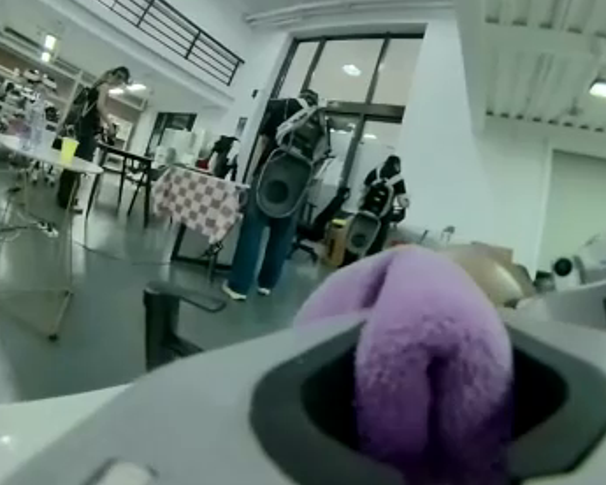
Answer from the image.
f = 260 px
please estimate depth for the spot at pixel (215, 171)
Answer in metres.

5.376

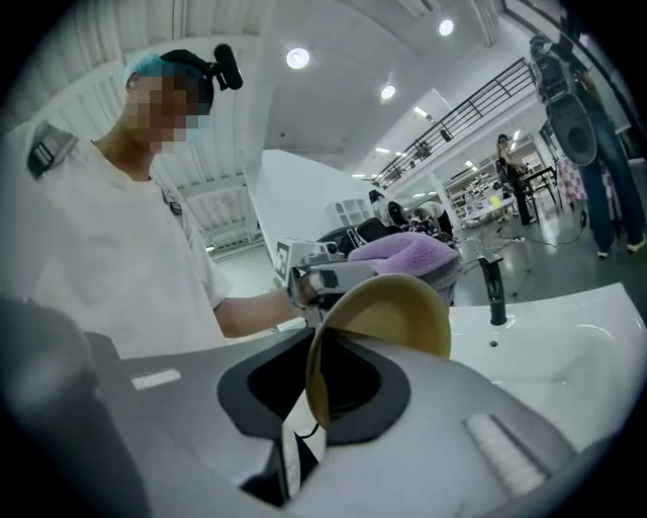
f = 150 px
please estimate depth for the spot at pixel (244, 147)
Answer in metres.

1.582

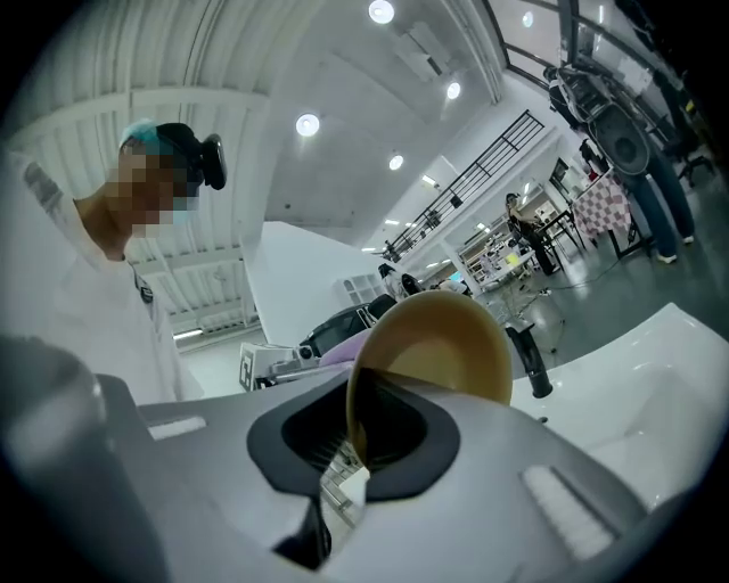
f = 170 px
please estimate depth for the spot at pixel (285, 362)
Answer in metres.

0.195

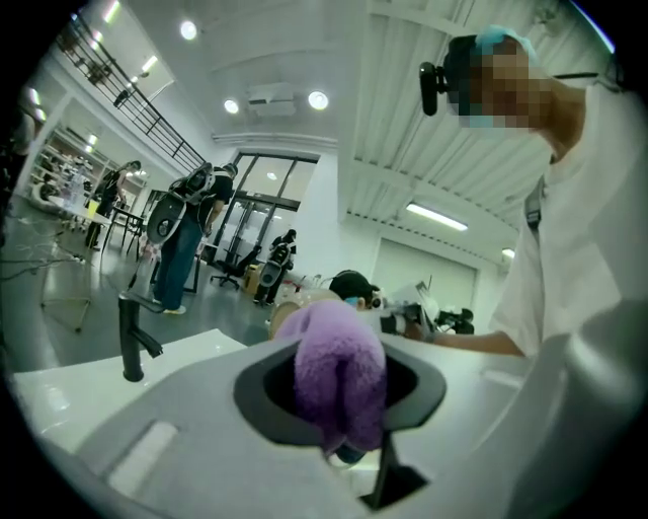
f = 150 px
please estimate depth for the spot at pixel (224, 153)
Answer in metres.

4.175

